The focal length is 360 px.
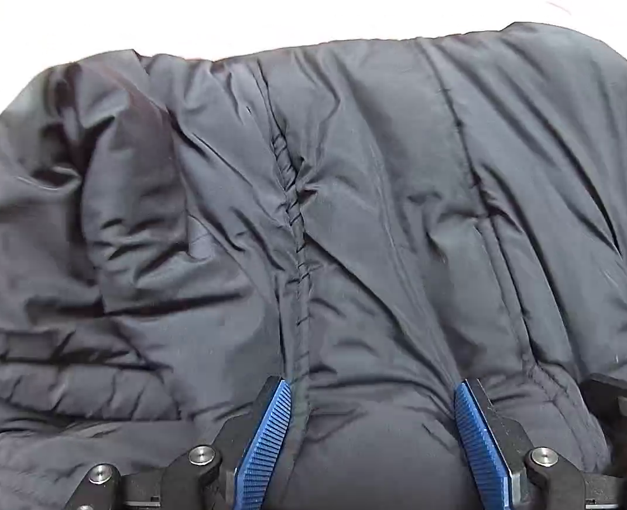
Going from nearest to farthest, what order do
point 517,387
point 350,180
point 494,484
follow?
point 494,484 → point 517,387 → point 350,180

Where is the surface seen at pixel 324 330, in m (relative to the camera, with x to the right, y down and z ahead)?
(0.004, 0.029, 0.136)

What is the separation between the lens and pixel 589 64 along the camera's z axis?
14.4 cm

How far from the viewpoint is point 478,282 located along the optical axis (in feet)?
0.434

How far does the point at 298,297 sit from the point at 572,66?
0.637 feet

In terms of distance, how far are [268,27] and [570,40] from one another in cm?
27.4

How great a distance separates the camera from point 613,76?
0.140 metres

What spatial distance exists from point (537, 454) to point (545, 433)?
0.060 m

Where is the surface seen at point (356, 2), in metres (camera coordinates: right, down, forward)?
(0.036, -0.301, 0.350)

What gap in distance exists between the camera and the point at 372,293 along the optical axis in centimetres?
13.7

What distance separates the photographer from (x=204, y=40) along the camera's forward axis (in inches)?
11.71

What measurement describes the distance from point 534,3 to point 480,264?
58.6 cm

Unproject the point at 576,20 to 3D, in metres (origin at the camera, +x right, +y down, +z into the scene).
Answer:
(0.428, -0.436, 0.407)

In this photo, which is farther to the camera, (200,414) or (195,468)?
(200,414)

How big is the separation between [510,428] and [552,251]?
0.087 metres

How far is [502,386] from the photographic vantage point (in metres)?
0.121

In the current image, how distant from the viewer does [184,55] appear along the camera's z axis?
0.290m

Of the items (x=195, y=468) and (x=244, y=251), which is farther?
(x=244, y=251)

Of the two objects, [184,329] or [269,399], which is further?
[184,329]

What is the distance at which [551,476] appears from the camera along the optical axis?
0.053m

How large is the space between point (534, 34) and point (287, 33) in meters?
0.235

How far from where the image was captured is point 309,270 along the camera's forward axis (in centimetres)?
14.6

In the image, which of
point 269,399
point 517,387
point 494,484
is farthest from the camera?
point 517,387
